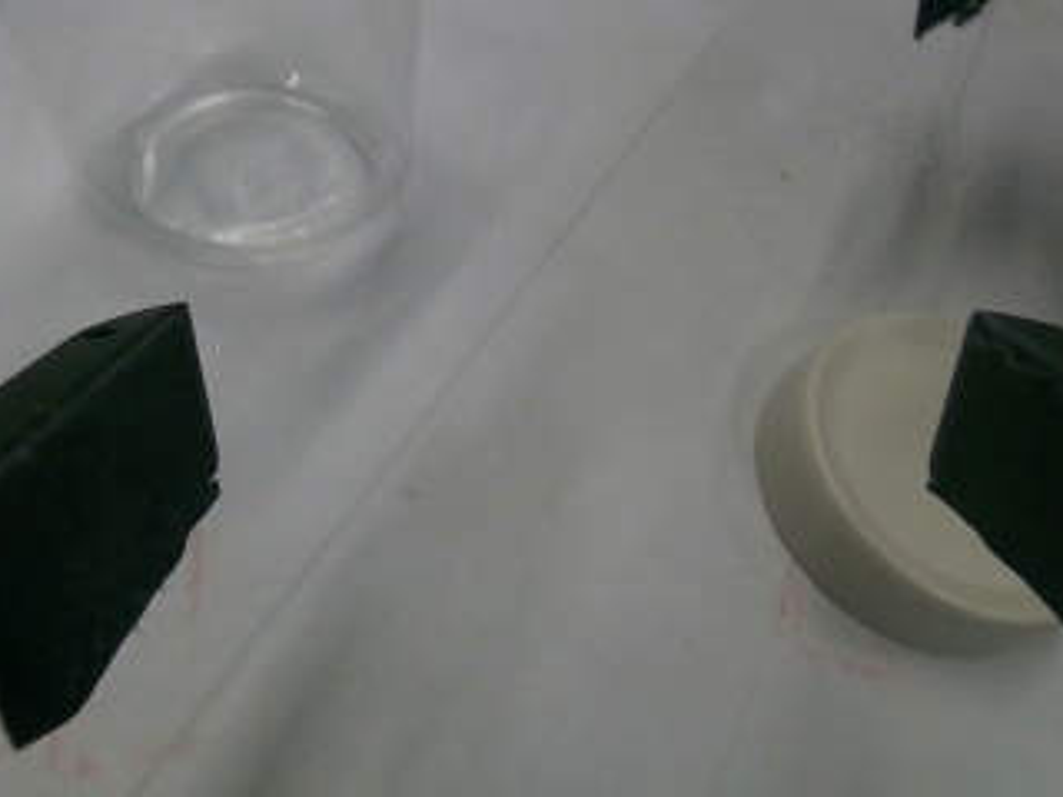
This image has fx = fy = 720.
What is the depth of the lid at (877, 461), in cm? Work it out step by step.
Real size ≈ 7.7 cm
Opposite edges: (837, 332), (938, 652)
Size in pixels = sqrt((938 - 837)^2 + (652 - 332)^2) = 336 px
Distance from the camera = focal length * real size / size in pixels = 720 * 7.7 / 336 = 16.5 cm
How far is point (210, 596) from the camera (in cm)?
14.1
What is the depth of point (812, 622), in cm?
16.1
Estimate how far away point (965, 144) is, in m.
0.266
